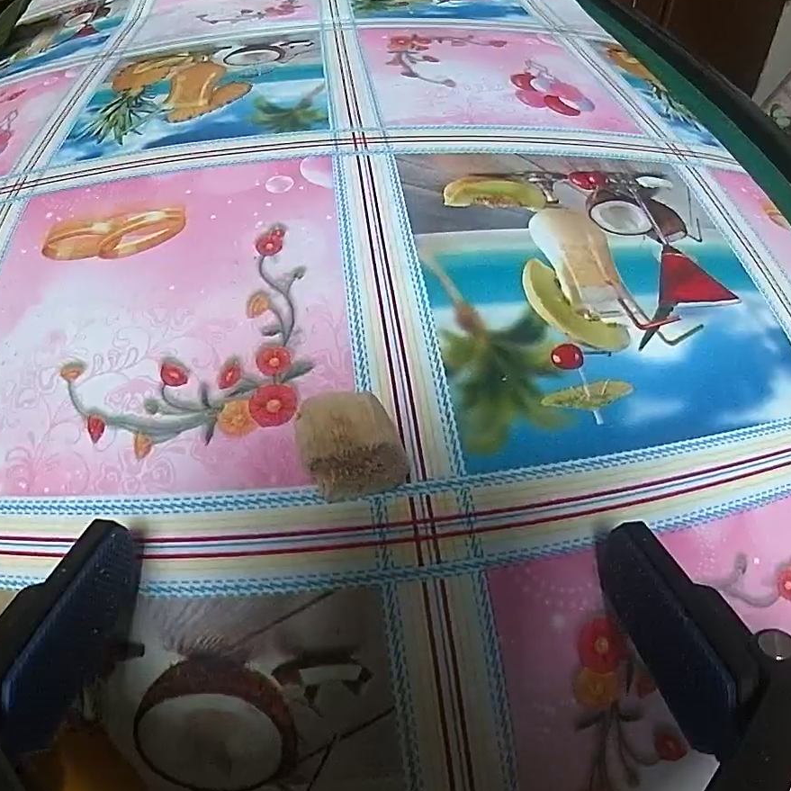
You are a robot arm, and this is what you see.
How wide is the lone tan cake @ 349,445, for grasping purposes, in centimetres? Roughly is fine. The lone tan cake @ 349,445: about 2 centimetres.
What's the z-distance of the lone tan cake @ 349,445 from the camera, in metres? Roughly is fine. I'd estimate 0.10 metres.
